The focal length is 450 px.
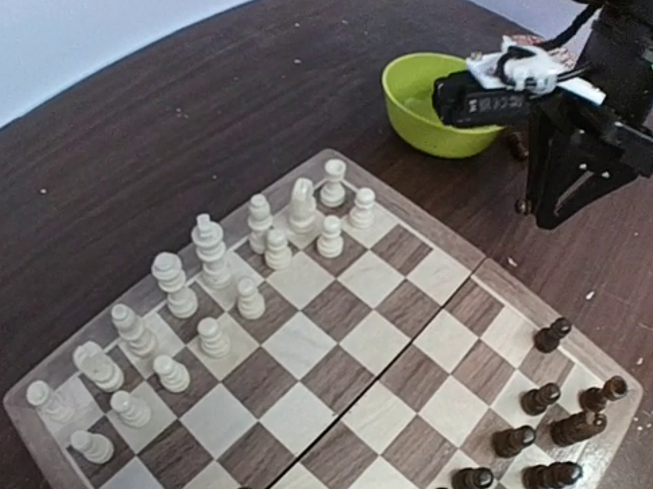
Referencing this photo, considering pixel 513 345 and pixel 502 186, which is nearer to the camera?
pixel 513 345

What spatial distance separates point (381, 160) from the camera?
1.212ft

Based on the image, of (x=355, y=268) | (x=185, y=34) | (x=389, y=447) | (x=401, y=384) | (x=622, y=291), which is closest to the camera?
(x=389, y=447)

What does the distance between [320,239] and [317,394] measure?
0.314ft

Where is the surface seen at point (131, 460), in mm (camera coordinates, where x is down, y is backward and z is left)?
(110, -202, 102)

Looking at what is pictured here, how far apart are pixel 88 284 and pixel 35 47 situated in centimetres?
30.1

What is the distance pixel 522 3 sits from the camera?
1.888 feet

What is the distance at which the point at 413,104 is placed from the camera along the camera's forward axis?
0.394 metres

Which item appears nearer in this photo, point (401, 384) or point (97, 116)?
point (401, 384)

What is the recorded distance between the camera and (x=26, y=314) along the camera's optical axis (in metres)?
0.273

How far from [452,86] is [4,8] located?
43.3 cm

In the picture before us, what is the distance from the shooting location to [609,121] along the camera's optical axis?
0.212m

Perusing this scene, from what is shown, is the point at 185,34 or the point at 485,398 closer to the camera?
the point at 485,398

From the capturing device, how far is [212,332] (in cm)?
22.2

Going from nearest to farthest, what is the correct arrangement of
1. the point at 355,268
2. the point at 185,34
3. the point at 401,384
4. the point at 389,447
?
1. the point at 389,447
2. the point at 401,384
3. the point at 355,268
4. the point at 185,34

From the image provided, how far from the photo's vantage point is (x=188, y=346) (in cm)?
24.2

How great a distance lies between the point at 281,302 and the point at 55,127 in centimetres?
31.2

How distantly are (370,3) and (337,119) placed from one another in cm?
26.7

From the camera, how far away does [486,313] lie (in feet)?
0.864

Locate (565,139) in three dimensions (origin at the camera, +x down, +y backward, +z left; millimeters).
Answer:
(-64, -239, -140)

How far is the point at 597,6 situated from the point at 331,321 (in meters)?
0.239

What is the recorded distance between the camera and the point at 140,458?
20.3 cm

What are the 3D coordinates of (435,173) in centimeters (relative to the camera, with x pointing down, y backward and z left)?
(-6.0, -36.7, -9.0)
